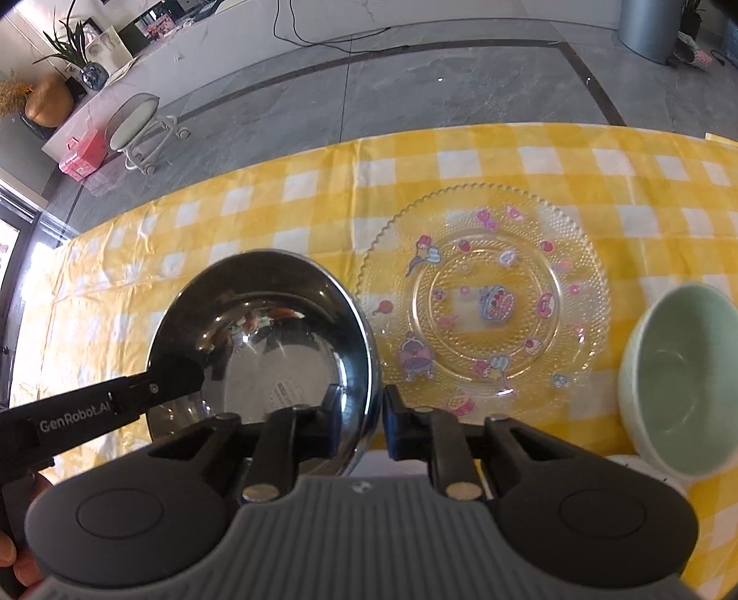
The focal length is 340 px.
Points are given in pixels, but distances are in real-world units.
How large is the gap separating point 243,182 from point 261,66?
49.77 inches

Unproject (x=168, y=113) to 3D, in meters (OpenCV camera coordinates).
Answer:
(-0.920, -0.930, 1.245)

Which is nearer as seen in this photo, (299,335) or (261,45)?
(299,335)

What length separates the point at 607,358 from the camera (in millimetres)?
165

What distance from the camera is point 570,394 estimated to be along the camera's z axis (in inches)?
6.55

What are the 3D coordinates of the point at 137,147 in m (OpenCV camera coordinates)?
(-0.967, -0.696, 1.122)

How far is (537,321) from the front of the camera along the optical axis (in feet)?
0.602

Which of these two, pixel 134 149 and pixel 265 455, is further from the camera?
pixel 134 149

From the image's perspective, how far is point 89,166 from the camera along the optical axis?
1295 millimetres

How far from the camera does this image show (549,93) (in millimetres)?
723

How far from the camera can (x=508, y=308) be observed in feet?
0.625

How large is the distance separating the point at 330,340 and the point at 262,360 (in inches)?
1.44

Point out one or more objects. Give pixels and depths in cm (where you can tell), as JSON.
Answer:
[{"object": "green bowl", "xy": [683, 383]}, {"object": "steel bowl", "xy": [263, 342], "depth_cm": 15.6}, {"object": "clear glass plate", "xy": [485, 305]}]

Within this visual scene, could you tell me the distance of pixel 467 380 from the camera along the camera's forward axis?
0.605 ft

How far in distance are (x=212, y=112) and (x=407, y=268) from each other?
1318mm

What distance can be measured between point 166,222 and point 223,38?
1.290m

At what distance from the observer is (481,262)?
205 mm

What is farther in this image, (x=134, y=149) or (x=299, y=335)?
(x=134, y=149)
